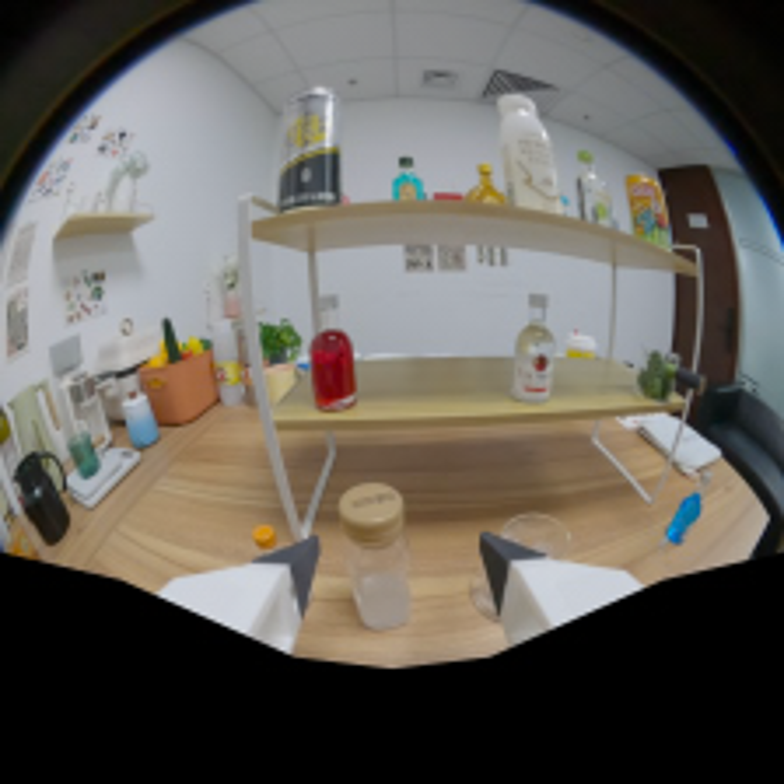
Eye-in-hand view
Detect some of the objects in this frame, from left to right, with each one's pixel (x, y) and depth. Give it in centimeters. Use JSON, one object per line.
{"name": "orange basket", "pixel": [176, 393], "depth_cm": 57.3}
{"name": "white plastic bottle", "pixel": [225, 341], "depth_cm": 65.9}
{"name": "orange bottle cap", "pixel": [264, 537], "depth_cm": 20.0}
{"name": "red liquid bottle", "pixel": [334, 383], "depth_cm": 25.7}
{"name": "glass jar with lid", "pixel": [372, 519], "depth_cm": 15.7}
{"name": "small blue bottle", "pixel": [407, 187], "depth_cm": 28.7}
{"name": "two-tier wooden shelf rack", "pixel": [435, 393], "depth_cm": 29.8}
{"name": "small yellow bottle", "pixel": [484, 194], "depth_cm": 28.9}
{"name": "clear glass liquor bottle", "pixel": [533, 348], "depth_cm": 24.4}
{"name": "clear drinking glass", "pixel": [533, 530], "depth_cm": 23.7}

